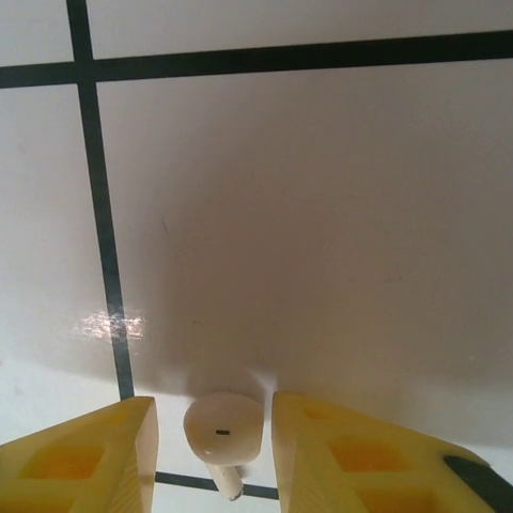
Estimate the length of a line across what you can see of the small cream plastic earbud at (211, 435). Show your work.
Real size ≈ 1.7 cm
Endpoints: (184, 424), (255, 455)
Size in pixels = √((255 − 184)² + (455 − 424)²) = 77 px
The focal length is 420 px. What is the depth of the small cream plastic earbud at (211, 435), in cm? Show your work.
Distance = focal length × real size / size in pixels = 420 × 1.7 / 77 = 9.3 cm
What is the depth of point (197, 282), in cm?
9.0
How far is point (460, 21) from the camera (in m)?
0.07
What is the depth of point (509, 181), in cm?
7.1
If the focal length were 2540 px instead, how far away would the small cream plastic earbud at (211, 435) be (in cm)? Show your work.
Distance = focal length × real size / size in pixels = 2540 × 1.7 / 77 = 56.1 cm
